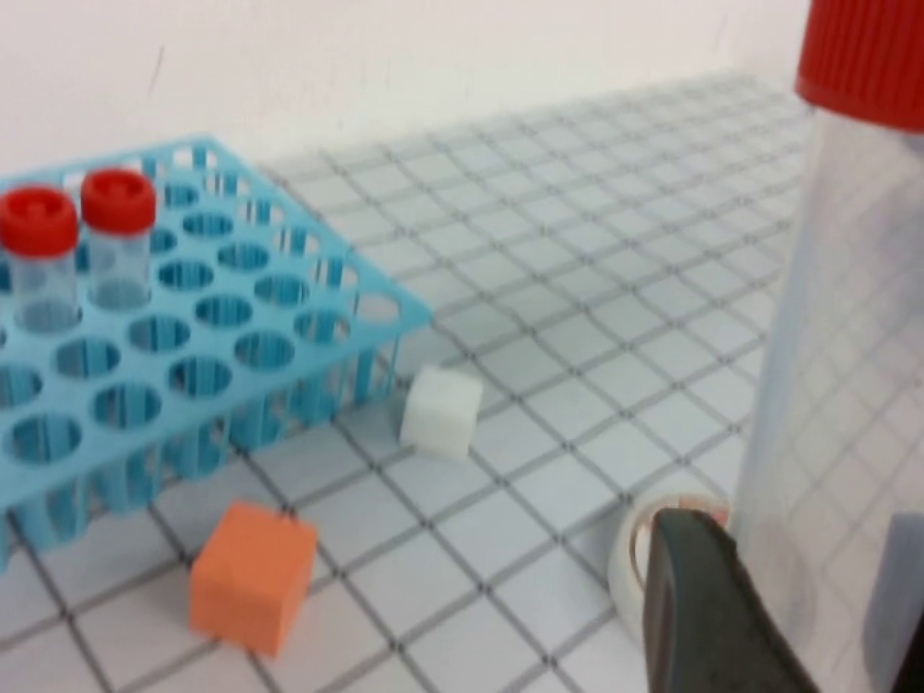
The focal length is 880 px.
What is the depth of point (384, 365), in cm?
47.7
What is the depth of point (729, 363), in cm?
55.0
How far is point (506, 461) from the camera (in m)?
0.44
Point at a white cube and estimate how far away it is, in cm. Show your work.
Location: (441, 410)
Edge pixels: (432, 455), (450, 369)
Apparent size = sqrt((450 - 432)^2 + (455 - 369)^2) = 88 px
True size ≈ 4.5 cm
Distance = focal length * true size / apparent size = 880 * 4.5 / 88 = 45.0 cm
